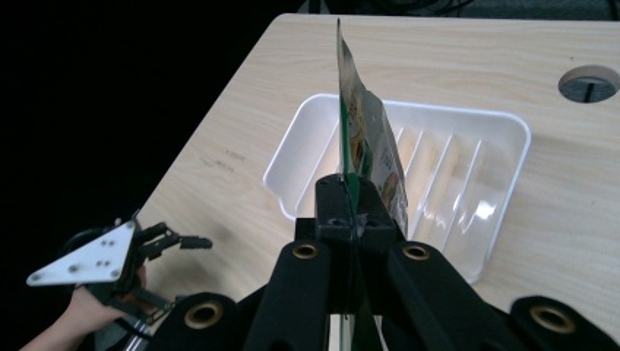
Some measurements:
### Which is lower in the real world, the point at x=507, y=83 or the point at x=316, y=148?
The point at x=507, y=83.

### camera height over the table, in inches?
13.7 in.

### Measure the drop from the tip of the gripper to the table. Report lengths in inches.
9.9 in.

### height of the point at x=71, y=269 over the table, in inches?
7.0 in.

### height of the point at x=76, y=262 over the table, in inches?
6.9 in.

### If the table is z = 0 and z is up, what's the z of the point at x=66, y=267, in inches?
7.1 in.

